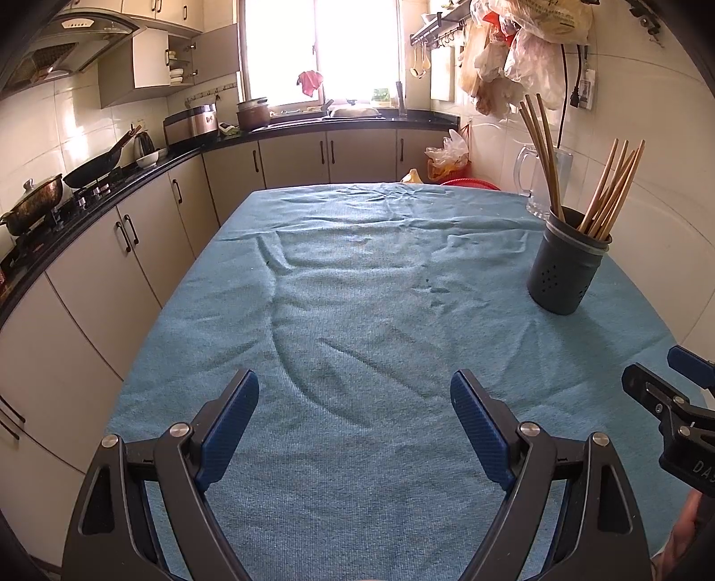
Who's farther from the camera here, point column 349, row 181 or point column 424, row 451?
point column 349, row 181
Need depth of the holder at pixel column 565, row 264 from the camera. (Unit: m) No need to be exact.
0.2 metres
Is the rice cooker at pixel column 192, row 123 located more distant from the camera compared to point column 158, row 125?
no
What is the direct line distance between the rice cooker at pixel column 192, row 123 and the holder at pixel column 565, row 264 (m)? No need to be exact.
1.7 metres
Depth reading at point column 358, row 85 (m)? No need to be exact.
1.5 metres
Would you say point column 241, row 150 sits under 2.4 metres away from the camera?
yes
